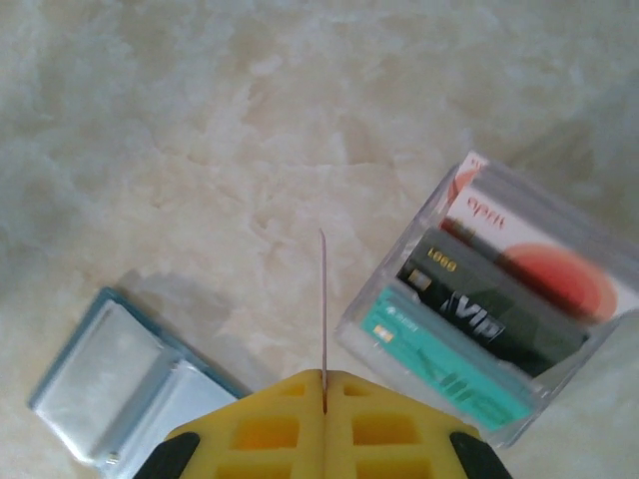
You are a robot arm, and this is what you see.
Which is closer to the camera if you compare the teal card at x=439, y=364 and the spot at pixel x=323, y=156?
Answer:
The teal card at x=439, y=364.
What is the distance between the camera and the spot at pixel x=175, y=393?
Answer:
259 millimeters.
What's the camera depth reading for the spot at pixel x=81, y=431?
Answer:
263 millimeters.
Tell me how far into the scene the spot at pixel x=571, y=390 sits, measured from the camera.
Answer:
225 millimeters.
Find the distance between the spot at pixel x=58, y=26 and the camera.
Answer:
348 millimeters.
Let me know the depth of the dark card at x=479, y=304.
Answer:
194 millimeters.
